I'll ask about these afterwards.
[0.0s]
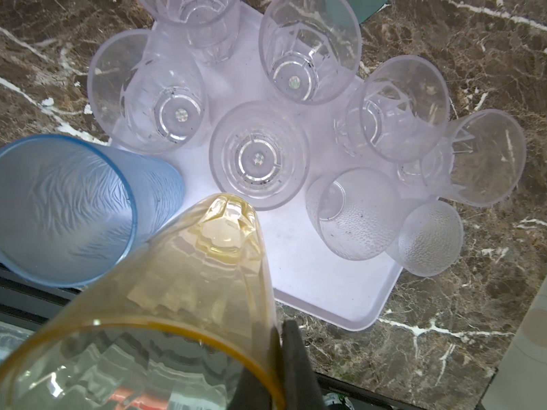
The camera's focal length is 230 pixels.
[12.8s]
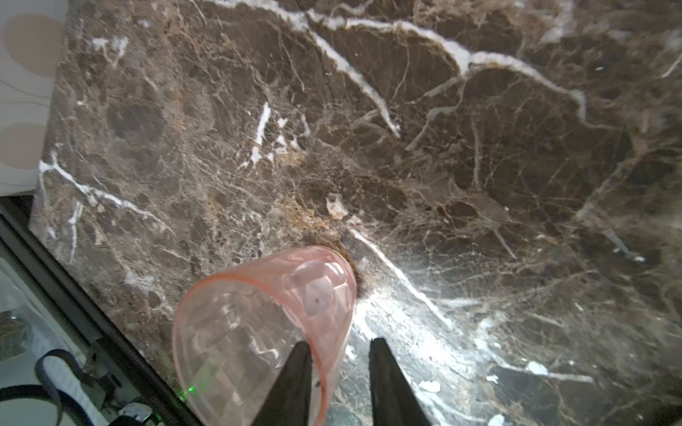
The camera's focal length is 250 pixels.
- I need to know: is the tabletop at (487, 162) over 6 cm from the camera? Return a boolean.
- True
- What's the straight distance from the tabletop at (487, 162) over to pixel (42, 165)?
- Around 41.1 cm.
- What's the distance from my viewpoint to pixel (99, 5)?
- Around 20.7 cm.
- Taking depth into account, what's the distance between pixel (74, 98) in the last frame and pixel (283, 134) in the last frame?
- Around 22.5 cm.
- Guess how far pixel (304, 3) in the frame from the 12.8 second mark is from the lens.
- Around 15.2 cm.
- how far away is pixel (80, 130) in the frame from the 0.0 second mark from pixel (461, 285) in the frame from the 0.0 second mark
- Around 53.1 cm.
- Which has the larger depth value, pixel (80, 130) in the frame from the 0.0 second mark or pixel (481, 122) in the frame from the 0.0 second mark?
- Pixel (80, 130) in the frame from the 0.0 second mark.
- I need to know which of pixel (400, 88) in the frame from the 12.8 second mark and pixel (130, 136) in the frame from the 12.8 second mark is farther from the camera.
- Pixel (130, 136) in the frame from the 12.8 second mark.
